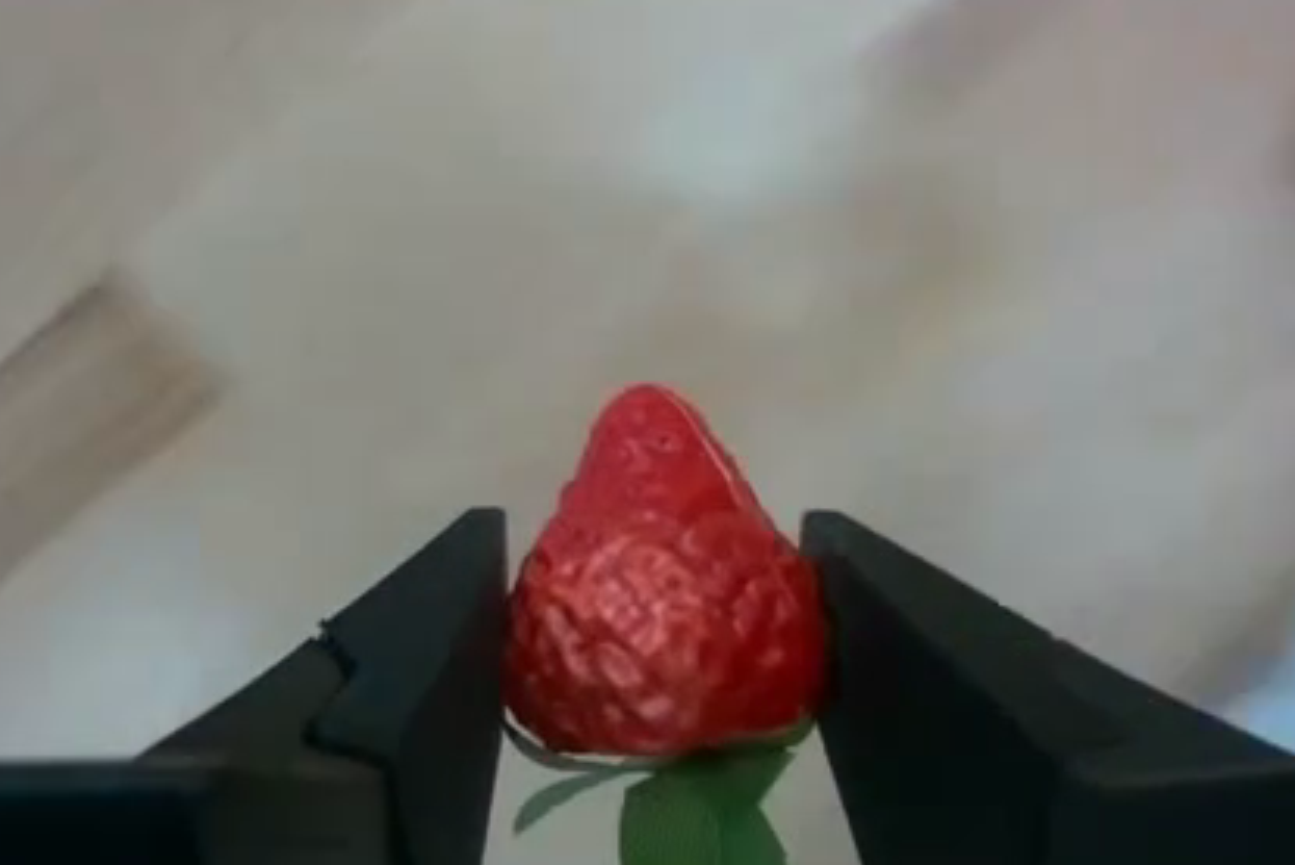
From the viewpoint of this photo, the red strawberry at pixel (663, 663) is 87 mm away.
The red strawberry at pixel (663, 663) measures 27 mm across.
